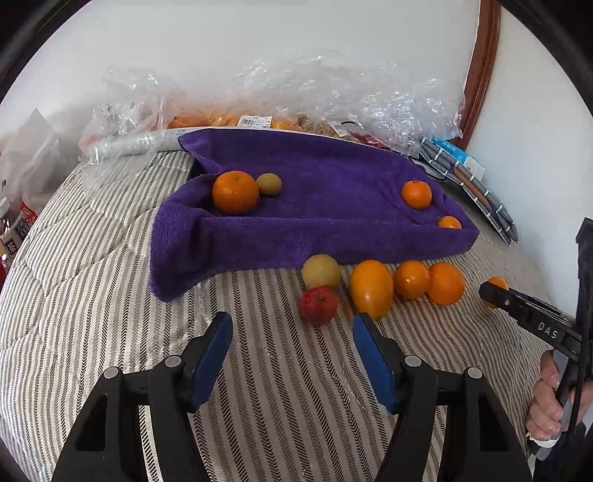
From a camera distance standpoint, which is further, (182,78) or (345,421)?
(182,78)

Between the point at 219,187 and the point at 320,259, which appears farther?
the point at 219,187

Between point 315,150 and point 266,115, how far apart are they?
0.433 feet

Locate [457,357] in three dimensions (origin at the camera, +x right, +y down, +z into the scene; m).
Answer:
(0.133, 0.081, 0.135)

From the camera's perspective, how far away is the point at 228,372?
0.111 m

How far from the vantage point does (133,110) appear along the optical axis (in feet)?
0.690

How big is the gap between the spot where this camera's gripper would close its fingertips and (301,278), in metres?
0.042

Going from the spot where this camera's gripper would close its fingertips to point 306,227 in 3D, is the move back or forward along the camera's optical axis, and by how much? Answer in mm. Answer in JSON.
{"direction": "forward", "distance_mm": 21}

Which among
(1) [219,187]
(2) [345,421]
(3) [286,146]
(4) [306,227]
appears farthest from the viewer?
(3) [286,146]

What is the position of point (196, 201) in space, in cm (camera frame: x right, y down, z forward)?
(-7.3, -4.2, 15.7)

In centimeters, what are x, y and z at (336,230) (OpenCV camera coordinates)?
(3.1, -1.9, 15.8)

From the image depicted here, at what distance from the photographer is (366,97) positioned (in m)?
0.364

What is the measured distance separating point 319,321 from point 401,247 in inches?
4.15

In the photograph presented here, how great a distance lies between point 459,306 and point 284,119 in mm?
376

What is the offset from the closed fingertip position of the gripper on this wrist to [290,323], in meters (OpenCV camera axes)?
(-0.002, 0.007, 0.009)

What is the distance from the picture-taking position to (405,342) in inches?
5.56

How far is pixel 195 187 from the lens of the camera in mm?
163

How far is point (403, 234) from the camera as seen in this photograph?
176mm

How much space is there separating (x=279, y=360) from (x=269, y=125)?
1.158 ft

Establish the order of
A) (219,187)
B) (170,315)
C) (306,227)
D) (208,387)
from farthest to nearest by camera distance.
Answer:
1. (219,187)
2. (306,227)
3. (170,315)
4. (208,387)

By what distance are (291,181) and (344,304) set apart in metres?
0.155

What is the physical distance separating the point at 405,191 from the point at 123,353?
1.085 ft

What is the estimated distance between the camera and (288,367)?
119 mm

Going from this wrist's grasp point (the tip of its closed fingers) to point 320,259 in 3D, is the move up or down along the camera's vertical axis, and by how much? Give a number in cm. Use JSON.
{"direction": "up", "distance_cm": 3.3}

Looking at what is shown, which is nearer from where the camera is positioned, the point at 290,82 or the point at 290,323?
the point at 290,323

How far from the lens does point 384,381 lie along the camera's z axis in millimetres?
69

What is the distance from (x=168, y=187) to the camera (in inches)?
8.50
